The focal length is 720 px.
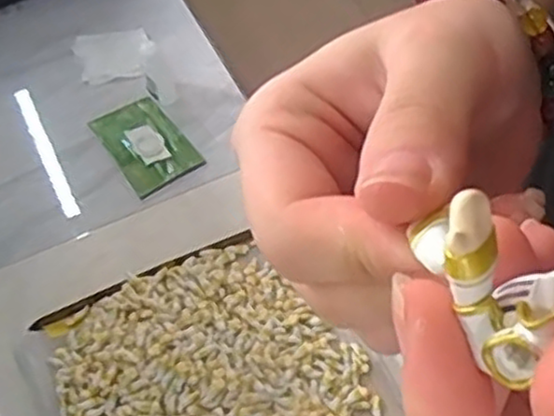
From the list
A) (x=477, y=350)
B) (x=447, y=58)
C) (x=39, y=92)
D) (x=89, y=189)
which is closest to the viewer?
(x=477, y=350)

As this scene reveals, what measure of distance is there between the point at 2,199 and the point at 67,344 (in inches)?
6.61

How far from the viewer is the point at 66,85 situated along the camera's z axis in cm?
75.1

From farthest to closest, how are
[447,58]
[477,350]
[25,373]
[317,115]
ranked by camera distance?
[25,373], [317,115], [447,58], [477,350]

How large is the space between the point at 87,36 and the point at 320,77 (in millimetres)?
657

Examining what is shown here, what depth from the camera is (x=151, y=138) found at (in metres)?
0.693

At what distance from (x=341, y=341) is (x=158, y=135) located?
26.8 centimetres

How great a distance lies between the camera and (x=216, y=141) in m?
0.704

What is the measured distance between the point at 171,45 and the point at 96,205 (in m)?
0.196

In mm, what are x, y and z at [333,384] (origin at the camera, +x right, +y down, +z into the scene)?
(44, 136, 545)

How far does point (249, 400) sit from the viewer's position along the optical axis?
52.9 cm

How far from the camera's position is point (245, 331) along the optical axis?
0.564m

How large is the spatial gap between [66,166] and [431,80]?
0.602 meters

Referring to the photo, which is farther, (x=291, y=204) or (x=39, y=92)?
(x=39, y=92)

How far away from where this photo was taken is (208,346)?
556 mm

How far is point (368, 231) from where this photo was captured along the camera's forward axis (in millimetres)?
132

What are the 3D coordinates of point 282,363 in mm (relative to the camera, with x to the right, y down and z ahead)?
(5, 119, 549)

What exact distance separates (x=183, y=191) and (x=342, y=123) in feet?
1.682

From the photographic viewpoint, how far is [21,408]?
1.825 feet

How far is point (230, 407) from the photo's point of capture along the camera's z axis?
528mm

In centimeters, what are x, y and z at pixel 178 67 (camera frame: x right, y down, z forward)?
(-9.4, -13.7, 73.4)

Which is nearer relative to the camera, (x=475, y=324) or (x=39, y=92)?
(x=475, y=324)
